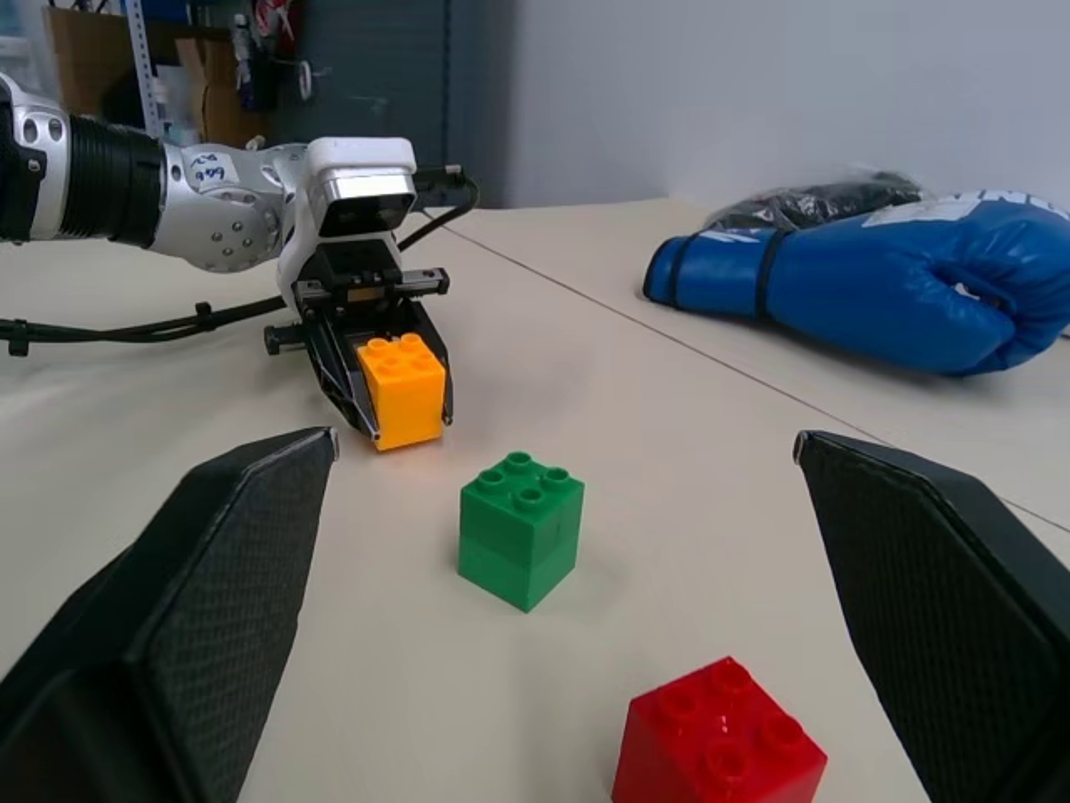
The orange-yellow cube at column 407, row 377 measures 3.3 cm across.
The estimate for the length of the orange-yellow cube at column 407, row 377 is 4.9 cm.
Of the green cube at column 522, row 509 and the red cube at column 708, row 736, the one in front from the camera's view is the red cube.
